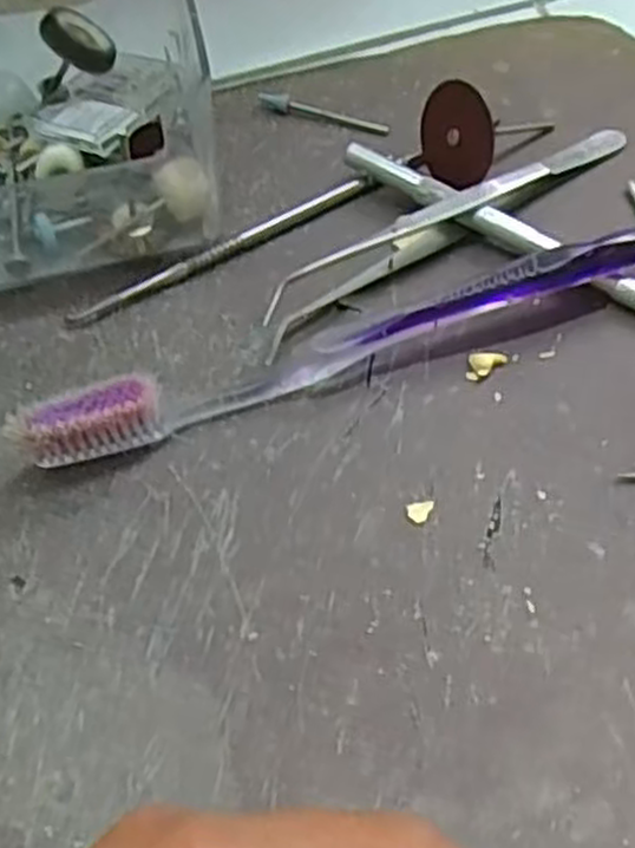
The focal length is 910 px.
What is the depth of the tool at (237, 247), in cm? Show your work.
Opposite edges: (68, 325), (368, 182)
Physical span parallel to the image plane: about 10.3 cm
Apparent span = sqrt((368 - 68)^2 + (325 - 182)^2) = 332 px
Depth = focal length * physical span / apparent span = 910 * 10.3 / 332 = 28.2 cm
